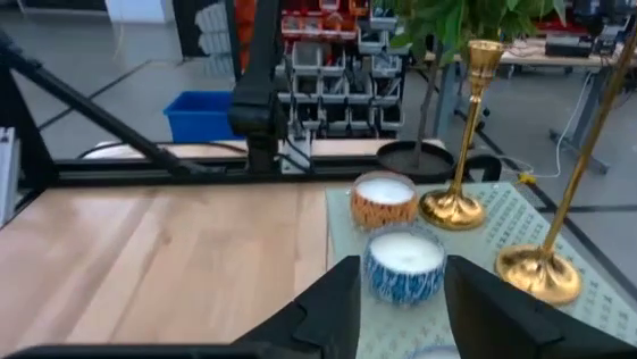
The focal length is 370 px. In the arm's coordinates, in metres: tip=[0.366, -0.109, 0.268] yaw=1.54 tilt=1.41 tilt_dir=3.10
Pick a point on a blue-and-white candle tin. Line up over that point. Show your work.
Blue-and-white candle tin: at (404, 255)
Going straight down, the gripper lands: below the image
Gap right in the image ≈ 0.022 m
Gap up in the image ≈ 0.128 m
Image right, in the arm's axes = (cos(yaw), sin(yaw)) = (cos(1.54), sin(1.54)) = (0.031, 1.000)
Image up, in the arm's axes = (-sin(yaw), cos(yaw)) = (-1.000, 0.031)
Move = gap right × image right + gap up × image up = 0.022 × (0.031, 1.000) + 0.128 × (-1.000, 0.031) = (-0.127, 0.026) m
Target = tip + move = (0.366, -0.109) + (-0.127, 0.026) = (0.239, -0.083) m
Distance to move = √((-0.127)² + 0.026²) = 0.130 m
Already lined up (within 0.02 m)? 0.130 ≥ 0.02, so no
